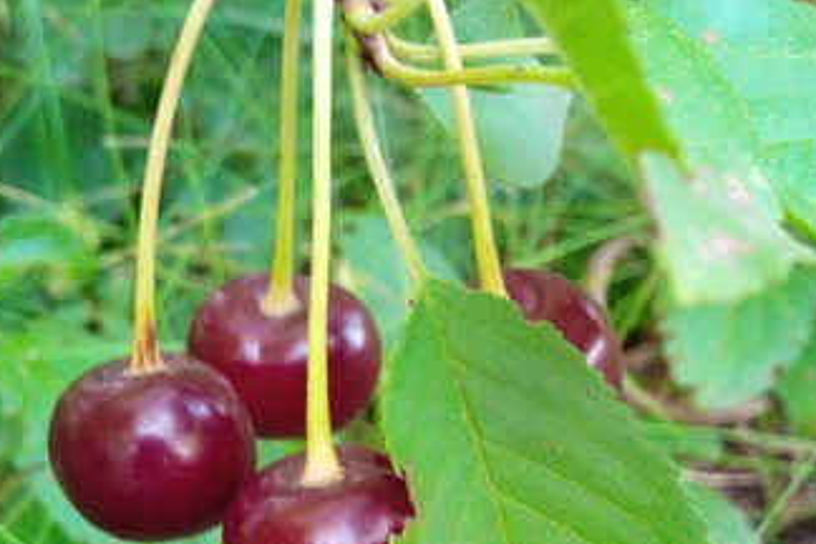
What's the z-distance of the cluster of cherries from the camera? Answer: 17.0cm
Measure the yellow-green stem near <318, 270> to the cluster of cherries near <270, 512>, straight line. Answer: 2.1cm
